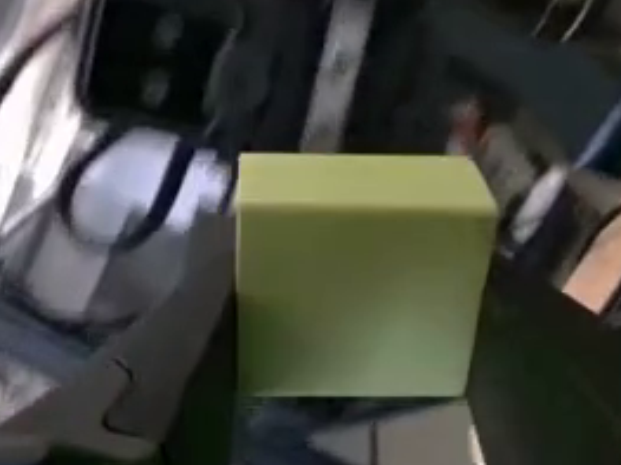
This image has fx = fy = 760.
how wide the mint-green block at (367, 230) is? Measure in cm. 3.0 centimeters
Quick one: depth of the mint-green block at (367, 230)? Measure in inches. 3.4 inches
